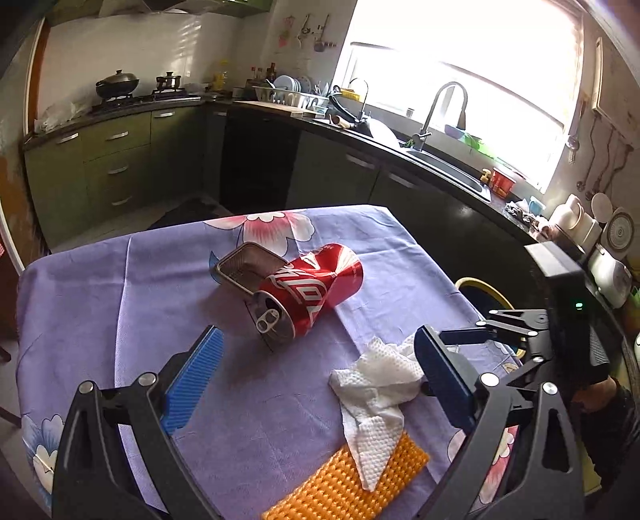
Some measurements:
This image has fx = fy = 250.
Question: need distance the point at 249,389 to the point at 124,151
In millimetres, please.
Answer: 1573 mm

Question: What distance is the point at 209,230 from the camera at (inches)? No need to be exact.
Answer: 12 in

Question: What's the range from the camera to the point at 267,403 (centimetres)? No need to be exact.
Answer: 18 cm

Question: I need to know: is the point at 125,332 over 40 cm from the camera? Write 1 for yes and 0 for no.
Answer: 0

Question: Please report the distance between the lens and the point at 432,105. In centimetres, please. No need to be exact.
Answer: 91 cm

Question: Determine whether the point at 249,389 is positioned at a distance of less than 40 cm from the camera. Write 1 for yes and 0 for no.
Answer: 1

